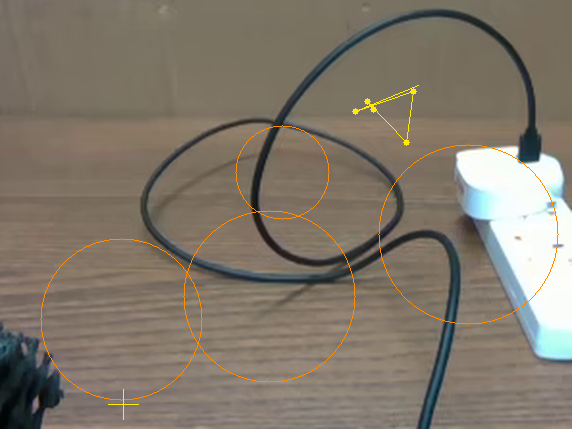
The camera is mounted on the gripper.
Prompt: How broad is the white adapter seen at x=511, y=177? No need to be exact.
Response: 70 millimeters

